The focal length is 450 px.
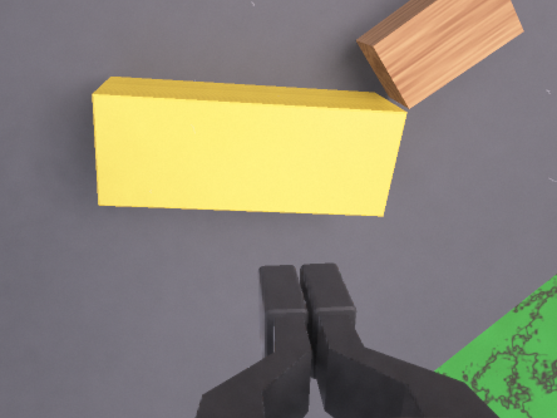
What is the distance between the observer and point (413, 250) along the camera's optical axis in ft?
1.032

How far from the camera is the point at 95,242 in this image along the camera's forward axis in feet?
0.908

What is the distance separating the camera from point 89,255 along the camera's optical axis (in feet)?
0.919

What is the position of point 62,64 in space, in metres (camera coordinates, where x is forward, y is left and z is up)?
(0.227, 0.115, 0.077)

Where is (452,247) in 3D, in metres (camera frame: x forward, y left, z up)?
(0.318, -0.116, -0.026)

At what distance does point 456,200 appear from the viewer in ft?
0.989

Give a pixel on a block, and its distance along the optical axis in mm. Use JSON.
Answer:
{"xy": [244, 147], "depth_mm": 215}

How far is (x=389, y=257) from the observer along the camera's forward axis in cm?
31.5

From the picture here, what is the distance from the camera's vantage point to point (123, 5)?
0.220 meters

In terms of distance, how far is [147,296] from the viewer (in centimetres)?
30.1

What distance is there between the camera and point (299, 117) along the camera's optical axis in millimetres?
212
